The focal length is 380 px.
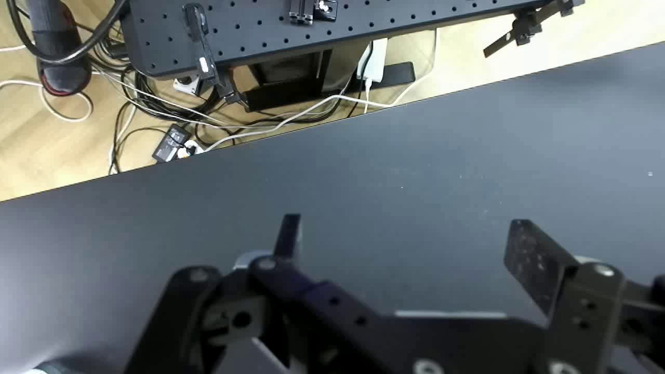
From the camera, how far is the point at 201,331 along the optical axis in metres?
0.090

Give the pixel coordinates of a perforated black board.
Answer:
(250, 26)

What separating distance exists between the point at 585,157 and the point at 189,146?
3.767ft

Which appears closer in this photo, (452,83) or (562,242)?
(562,242)

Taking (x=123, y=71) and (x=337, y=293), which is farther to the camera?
(x=123, y=71)

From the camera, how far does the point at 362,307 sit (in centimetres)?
9.1

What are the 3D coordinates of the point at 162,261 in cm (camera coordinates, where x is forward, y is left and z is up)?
(59.3, 26.7, -11.2)

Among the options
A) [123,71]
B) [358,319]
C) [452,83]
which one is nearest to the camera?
[358,319]

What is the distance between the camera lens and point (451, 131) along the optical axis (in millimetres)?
618

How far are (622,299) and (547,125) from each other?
614 mm

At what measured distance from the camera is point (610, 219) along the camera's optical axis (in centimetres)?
64.7

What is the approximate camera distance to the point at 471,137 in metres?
0.621

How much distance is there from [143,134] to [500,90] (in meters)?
1.184

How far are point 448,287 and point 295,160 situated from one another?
1.068 feet

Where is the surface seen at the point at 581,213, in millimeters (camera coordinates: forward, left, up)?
(642, -416, -41)

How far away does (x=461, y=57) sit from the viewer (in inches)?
56.33

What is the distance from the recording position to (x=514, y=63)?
143.8 cm

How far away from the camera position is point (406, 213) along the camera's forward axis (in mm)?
619
